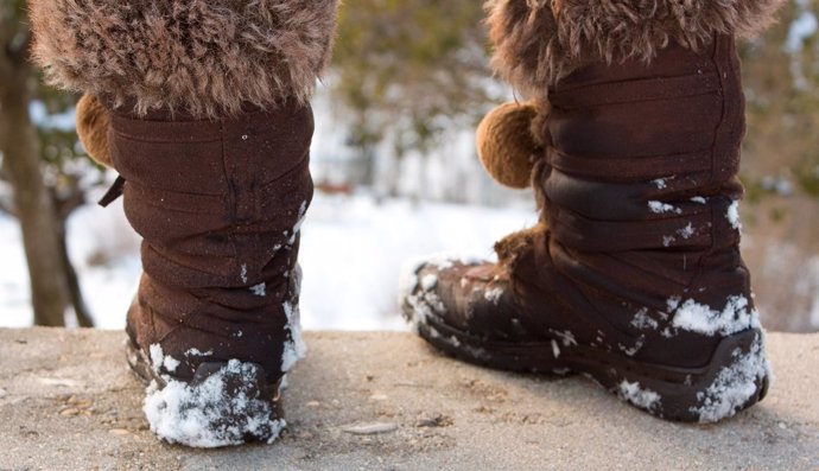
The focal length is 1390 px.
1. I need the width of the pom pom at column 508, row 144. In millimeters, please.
Approximately 45 mm.
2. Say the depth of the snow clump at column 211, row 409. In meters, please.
It's about 0.880 m away.
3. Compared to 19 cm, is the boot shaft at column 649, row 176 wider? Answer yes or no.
No
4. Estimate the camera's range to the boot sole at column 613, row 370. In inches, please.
Somewhere near 39.0 in.
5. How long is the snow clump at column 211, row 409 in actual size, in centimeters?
Best guess, 8.1 cm.
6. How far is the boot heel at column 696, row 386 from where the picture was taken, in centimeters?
That's 94.6 cm.
